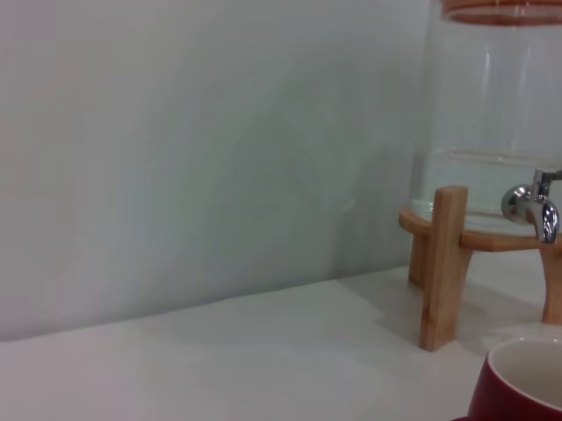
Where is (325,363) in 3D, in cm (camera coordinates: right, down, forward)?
(4.0, 12.2, 43.2)

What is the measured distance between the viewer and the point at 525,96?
0.466 m

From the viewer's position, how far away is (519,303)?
1.892 feet

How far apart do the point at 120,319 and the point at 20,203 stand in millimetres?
142

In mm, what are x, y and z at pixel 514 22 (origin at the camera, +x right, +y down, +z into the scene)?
(197, -158, 446)

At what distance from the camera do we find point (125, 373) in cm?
40.8

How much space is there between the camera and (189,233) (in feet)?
1.703

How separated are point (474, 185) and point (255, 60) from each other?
0.229m

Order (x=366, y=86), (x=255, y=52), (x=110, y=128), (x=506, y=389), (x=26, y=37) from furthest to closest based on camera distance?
1. (x=366, y=86)
2. (x=255, y=52)
3. (x=110, y=128)
4. (x=26, y=37)
5. (x=506, y=389)

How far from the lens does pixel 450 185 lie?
0.469 meters

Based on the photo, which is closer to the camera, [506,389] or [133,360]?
[506,389]

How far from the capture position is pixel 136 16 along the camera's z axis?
443 millimetres

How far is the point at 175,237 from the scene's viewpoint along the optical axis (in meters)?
0.512

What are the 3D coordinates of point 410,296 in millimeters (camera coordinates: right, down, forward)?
(147, 90, 581)

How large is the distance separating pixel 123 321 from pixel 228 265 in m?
0.116

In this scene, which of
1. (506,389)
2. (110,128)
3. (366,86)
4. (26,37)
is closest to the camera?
(506,389)

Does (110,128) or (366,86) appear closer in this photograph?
(110,128)

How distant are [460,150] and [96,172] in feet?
1.072

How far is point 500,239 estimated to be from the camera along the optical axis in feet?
1.453

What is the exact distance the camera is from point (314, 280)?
61.8cm

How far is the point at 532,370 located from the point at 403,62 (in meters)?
0.400

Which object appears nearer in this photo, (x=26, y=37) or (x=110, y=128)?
(x=26, y=37)

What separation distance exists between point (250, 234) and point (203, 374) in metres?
0.181
